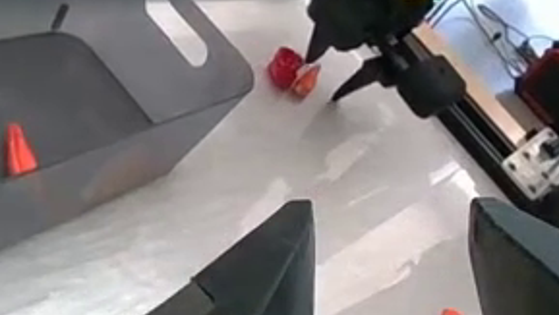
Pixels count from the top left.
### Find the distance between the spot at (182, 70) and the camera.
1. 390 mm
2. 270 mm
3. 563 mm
1

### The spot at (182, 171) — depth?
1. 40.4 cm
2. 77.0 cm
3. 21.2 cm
1

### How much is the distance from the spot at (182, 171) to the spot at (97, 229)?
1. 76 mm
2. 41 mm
1

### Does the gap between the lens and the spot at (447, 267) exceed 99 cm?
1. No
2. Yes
1

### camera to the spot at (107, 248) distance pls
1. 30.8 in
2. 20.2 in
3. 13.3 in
3

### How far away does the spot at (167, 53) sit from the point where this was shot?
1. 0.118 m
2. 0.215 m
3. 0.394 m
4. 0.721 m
3

